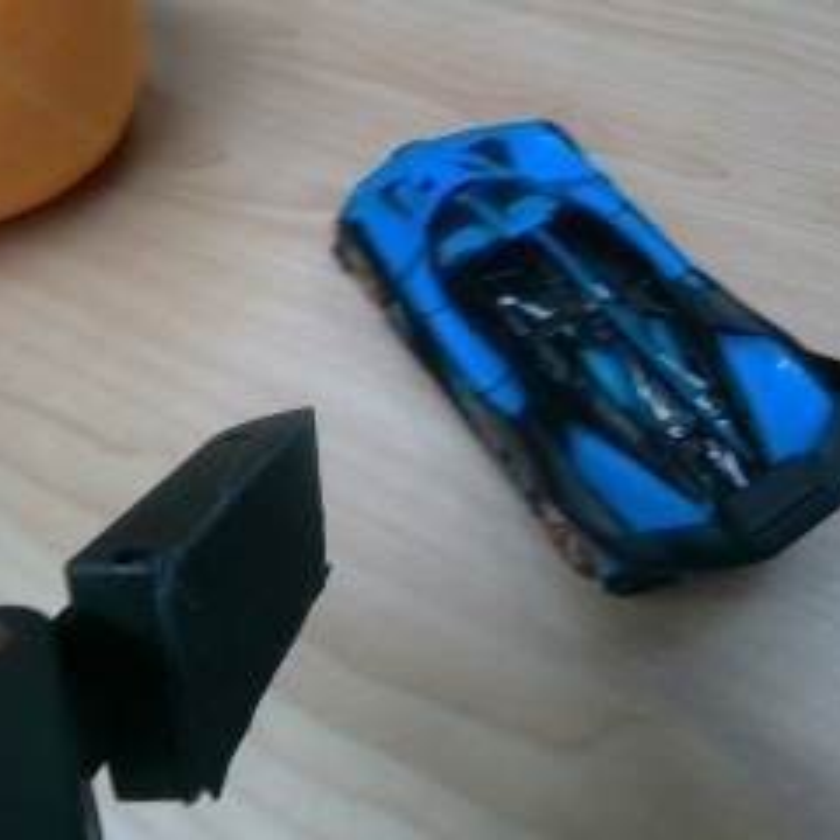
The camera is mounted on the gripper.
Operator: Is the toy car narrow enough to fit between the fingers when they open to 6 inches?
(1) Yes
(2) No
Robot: 1
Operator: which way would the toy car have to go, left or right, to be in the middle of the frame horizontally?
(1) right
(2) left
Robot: 2
